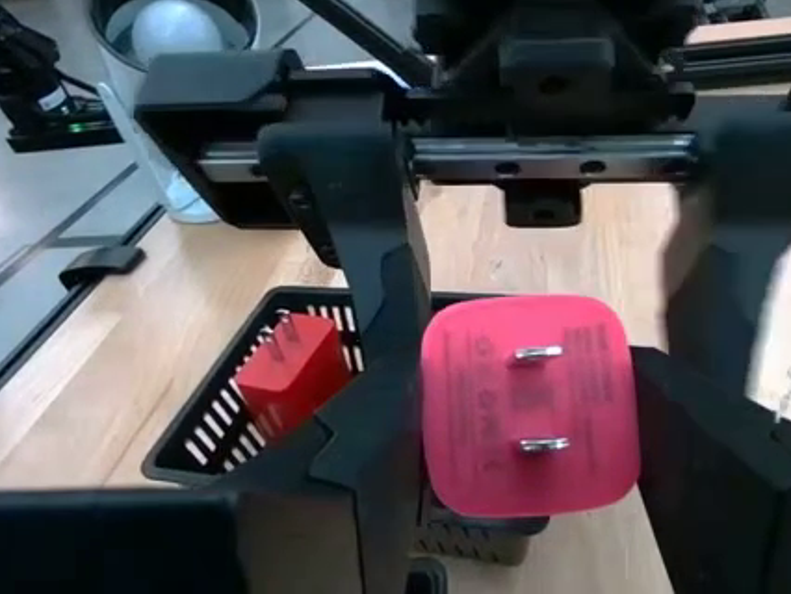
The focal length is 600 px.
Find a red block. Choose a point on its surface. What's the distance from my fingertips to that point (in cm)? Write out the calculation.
Where the fingertips would meet: at (522, 363), depth ~ 10.9 cm
Red block: at (294, 374), depth ~ 25.1 cm
Forward = object depth - fingertip depth = 25.1 - 10.9 = 14.2 cm
Right of the fingertips ~ -8.2 cm
Down from the fingertips ~ 2.9 cm
Straight-line distance = sqrt(forward**2 + right**2 + down**2) = sqrt(14.2**2 + (-8.2)**2 + 2.9**2) = 16.7 cm
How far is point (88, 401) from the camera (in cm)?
33.2
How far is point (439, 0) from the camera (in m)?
0.129
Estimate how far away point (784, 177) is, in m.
0.117
